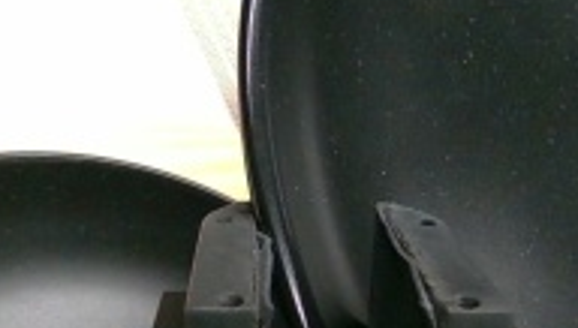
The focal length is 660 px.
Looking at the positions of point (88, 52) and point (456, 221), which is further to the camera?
point (88, 52)

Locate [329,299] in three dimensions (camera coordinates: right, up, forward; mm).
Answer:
(7, -23, 107)

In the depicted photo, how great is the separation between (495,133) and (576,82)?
0.121 ft

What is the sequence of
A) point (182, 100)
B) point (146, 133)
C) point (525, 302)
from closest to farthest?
point (525, 302) → point (146, 133) → point (182, 100)

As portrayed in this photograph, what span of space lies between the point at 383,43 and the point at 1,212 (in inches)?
4.74

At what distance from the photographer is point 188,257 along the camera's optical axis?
0.715 ft

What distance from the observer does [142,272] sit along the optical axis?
0.211 meters

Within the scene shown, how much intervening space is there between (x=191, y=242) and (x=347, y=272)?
0.360 feet

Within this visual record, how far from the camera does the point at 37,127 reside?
0.256m

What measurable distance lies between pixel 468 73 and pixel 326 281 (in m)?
0.092

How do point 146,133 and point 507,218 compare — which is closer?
point 507,218

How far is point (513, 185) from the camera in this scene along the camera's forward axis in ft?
0.568

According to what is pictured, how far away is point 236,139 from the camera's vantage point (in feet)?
1.010

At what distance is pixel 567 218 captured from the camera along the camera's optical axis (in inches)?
6.90

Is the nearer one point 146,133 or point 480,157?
point 480,157

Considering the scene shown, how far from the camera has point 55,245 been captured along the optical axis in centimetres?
20.0

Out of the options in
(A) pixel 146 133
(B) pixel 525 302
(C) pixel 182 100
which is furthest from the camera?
(C) pixel 182 100

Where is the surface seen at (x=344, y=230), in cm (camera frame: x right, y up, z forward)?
(1.1, -1.3, 12.8)

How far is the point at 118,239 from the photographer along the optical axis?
211mm

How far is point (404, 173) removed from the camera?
15.5cm

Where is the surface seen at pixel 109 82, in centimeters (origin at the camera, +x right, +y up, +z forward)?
(-8.0, 3.6, 29.3)

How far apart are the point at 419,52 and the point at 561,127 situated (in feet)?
0.158

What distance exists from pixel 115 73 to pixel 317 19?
17.3 cm
